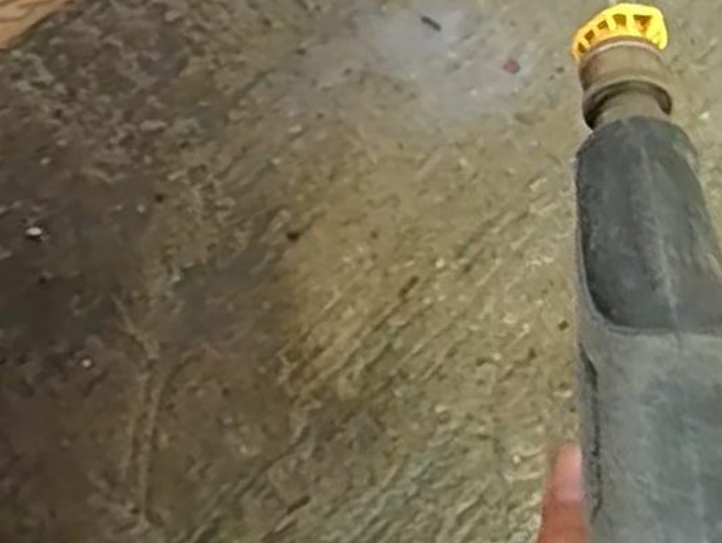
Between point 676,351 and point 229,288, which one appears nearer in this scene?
point 676,351

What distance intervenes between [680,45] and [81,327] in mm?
368

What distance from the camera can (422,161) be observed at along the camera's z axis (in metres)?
0.568

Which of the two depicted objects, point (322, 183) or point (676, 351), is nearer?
point (676, 351)

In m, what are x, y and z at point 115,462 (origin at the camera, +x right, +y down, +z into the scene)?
(-0.130, 0.100, 0.585)

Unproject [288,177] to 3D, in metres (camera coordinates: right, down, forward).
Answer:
(-0.040, -0.053, 0.579)

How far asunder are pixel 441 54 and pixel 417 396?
190mm

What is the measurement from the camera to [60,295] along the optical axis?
58.7cm

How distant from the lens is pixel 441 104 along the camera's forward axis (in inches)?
22.33

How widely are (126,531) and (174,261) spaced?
144mm

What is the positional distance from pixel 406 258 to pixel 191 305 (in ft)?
0.396

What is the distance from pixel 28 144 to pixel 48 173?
0.066ft

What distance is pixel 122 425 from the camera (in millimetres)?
585

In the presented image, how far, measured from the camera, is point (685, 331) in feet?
0.608

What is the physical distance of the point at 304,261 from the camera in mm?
577

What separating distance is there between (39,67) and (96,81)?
3.3 cm

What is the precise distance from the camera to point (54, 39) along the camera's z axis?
23.10 inches

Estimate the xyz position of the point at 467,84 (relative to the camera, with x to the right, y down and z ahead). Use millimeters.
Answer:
(60, -105, 564)

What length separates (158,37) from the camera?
58.2 cm

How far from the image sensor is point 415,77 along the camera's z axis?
1.868ft

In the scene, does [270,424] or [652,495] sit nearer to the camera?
[652,495]
